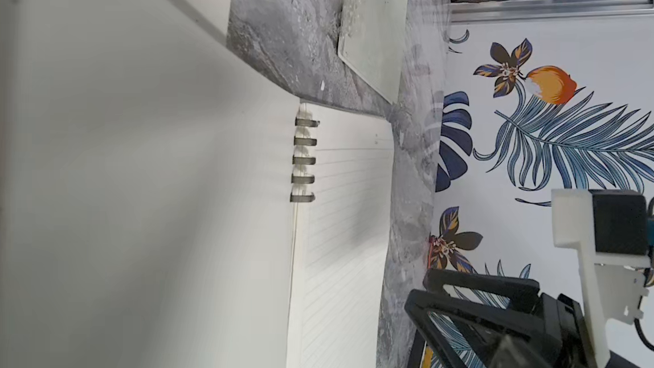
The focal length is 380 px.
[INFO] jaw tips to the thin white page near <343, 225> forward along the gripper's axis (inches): 6.7
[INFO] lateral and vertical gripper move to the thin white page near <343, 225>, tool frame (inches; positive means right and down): (-0.3, 3.6)
